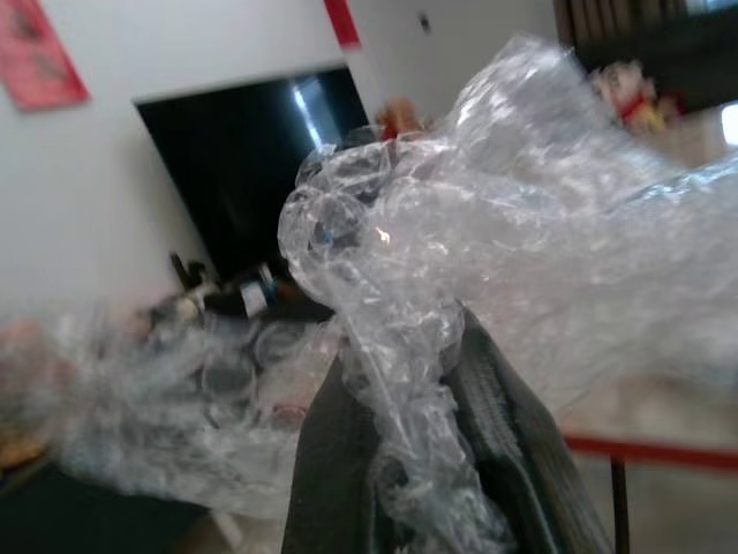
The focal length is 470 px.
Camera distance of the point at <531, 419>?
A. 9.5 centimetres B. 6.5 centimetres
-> B. 6.5 centimetres
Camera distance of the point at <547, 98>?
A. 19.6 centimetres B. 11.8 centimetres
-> B. 11.8 centimetres
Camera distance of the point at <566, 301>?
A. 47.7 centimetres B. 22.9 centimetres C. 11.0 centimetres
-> C. 11.0 centimetres
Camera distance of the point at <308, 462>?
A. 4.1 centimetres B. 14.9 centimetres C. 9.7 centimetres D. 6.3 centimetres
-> D. 6.3 centimetres
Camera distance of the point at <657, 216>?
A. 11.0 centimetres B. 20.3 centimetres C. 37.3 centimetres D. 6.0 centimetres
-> A. 11.0 centimetres
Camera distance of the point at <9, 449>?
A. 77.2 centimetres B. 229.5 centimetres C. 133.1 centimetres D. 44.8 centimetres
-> A. 77.2 centimetres
